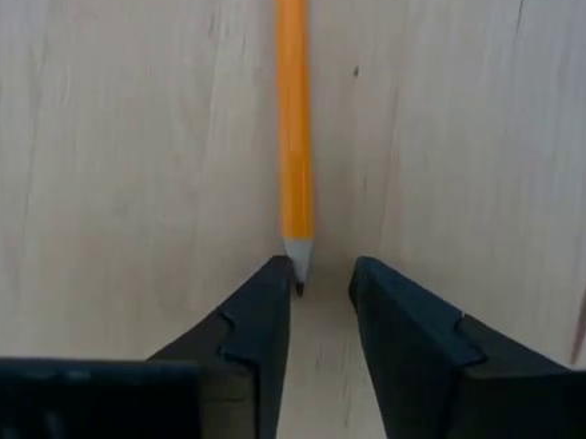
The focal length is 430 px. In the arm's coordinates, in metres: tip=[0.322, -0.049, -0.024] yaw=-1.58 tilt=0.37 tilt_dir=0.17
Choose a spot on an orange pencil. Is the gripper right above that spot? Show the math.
Orange pencil: pixel (294, 119)
Spot straight below the gripper: (316, 278)
Error right in the image ≈ -0.005 m
Error up in the image ≈ 0.038 m
Image right, in the arm's axes = (cos(yaw), sin(yaw)) = (cos(-1.58), sin(-1.58)) = (-0.009, -1.000)
Image up, in the arm's axes = (-sin(yaw), cos(yaw)) = (1.000, -0.009)
Move = error right × image right + error up × image up = -0.005 × (-0.009, -1.000) + 0.038 × (1.000, -0.009) = (0.038, 0.005) m
New position = tip + move = (0.322, -0.049) + (0.038, 0.005) = (0.360, -0.044) m
Length of the move = √(0.038² + 0.005²) = 0.038 m
Lined up (within 0.02 m)? 0.038 ≥ 0.02, so no
